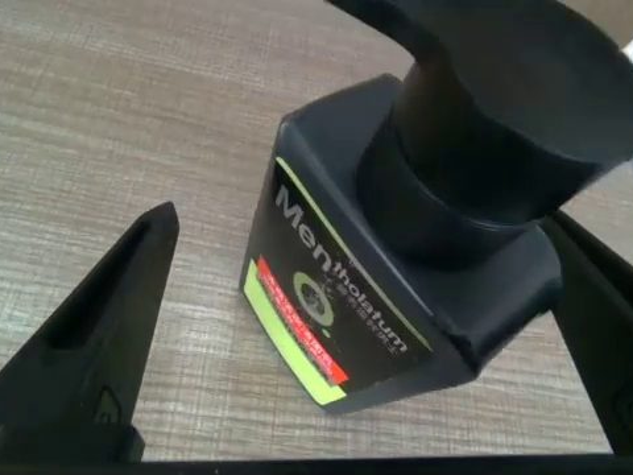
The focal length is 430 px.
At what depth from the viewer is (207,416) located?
14.6cm

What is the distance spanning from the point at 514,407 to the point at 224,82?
7.79 inches

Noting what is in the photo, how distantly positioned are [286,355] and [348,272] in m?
0.069

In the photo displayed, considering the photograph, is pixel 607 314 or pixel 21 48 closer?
pixel 607 314

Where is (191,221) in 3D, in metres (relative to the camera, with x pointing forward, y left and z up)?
(0.177, 0.052, 0.007)

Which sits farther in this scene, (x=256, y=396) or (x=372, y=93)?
(x=256, y=396)

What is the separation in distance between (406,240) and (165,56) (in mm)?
190

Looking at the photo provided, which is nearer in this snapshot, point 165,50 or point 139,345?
point 139,345

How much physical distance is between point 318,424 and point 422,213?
113mm

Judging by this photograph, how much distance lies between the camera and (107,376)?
0.075 meters

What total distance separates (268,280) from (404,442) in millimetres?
87

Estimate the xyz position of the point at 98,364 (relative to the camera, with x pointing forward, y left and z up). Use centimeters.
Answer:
(7.1, 3.7, -2.1)

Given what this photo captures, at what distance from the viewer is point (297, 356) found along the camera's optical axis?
135 millimetres

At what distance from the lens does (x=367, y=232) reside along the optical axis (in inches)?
2.99

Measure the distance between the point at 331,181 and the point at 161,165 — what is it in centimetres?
13.0

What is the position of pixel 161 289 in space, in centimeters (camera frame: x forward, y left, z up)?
(10.6, 3.9, -1.3)

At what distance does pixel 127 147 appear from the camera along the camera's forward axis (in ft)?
0.606

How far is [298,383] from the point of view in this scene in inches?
6.22

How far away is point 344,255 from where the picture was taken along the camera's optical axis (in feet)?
0.271

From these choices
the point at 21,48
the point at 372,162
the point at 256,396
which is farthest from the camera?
the point at 21,48

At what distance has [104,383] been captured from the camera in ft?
0.242

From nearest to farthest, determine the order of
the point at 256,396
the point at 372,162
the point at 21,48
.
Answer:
the point at 372,162
the point at 256,396
the point at 21,48

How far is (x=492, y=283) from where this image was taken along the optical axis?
3.09 inches
